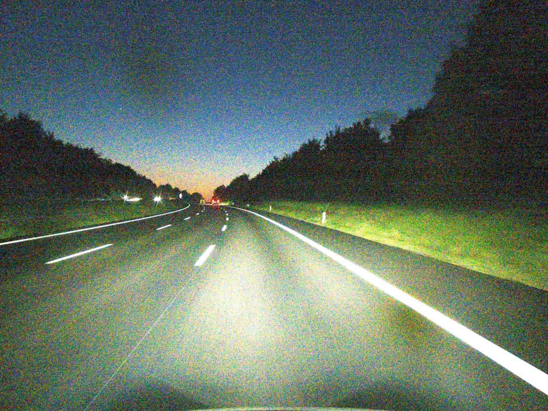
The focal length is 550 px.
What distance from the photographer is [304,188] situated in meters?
76.4

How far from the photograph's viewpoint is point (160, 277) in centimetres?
1149

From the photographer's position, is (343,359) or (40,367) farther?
(343,359)

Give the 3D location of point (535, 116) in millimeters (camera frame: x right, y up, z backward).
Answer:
(10972, 3551, -23357)

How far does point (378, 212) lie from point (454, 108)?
892 cm

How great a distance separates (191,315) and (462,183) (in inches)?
751

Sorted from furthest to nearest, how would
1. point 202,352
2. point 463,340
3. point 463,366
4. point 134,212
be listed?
point 134,212 > point 463,340 > point 202,352 > point 463,366

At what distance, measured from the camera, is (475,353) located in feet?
19.3

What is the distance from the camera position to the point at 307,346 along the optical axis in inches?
239

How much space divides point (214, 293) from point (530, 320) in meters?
4.93

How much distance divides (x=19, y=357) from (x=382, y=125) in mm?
60199

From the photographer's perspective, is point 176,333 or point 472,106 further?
point 472,106

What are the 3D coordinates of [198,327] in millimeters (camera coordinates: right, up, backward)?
(-949, -1456, -6934)

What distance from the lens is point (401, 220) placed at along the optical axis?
29383 mm

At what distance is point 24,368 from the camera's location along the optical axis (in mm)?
5199

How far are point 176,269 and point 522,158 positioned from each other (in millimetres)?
14370

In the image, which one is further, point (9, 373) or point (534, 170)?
point (534, 170)

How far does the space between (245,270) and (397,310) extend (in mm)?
5269

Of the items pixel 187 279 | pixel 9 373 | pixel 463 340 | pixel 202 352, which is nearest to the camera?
pixel 9 373

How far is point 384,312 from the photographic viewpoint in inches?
316

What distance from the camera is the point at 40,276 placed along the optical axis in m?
11.5

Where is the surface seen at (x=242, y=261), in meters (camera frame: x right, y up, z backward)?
(-0.84, -1.43, -14.71)

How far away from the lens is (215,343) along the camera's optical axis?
613 centimetres
